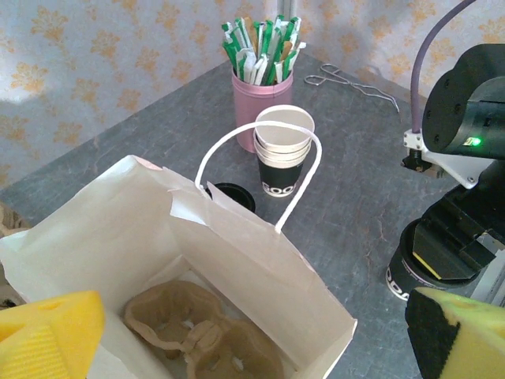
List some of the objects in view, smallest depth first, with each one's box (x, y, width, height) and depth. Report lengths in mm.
white paper bag: [0, 122, 356, 257]; 321 mm
brown cardboard cup carrier: [125, 280, 158, 99]; 430 mm
black cup lid: [205, 182, 51, 30]; 510 mm
pink canister: [232, 70, 62, 82]; 514 mm
metal tongs: [304, 63, 95, 50]; 771 mm

